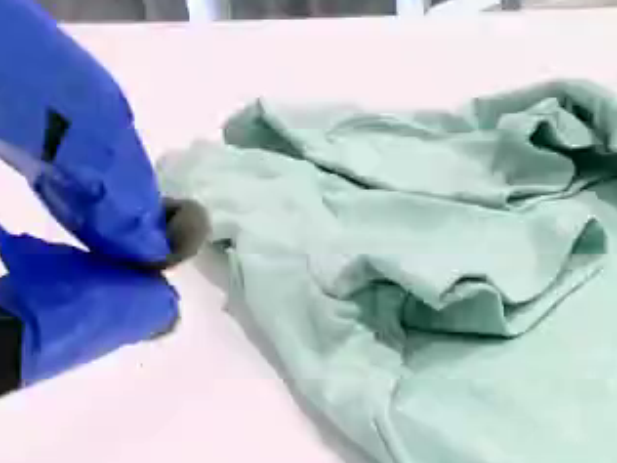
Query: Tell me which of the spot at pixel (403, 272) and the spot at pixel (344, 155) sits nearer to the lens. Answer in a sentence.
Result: Comparing the spot at pixel (403, 272) with the spot at pixel (344, 155), the nearer to the camera is the spot at pixel (403, 272).
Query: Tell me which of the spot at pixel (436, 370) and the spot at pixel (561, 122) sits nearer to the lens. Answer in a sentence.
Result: Comparing the spot at pixel (436, 370) with the spot at pixel (561, 122), the nearer to the camera is the spot at pixel (436, 370).
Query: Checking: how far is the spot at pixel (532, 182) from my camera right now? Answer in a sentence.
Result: The spot at pixel (532, 182) has a depth from the camera of 24.3 centimetres.
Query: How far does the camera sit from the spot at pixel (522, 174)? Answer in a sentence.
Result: The spot at pixel (522, 174) sits 24.7 centimetres from the camera.
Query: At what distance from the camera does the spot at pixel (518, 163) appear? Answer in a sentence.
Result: By my estimate, the spot at pixel (518, 163) is 24.8 centimetres from the camera.
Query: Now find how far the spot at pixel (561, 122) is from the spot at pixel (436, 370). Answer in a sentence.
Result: The distance from the spot at pixel (436, 370) to the spot at pixel (561, 122) is 10.8 centimetres.
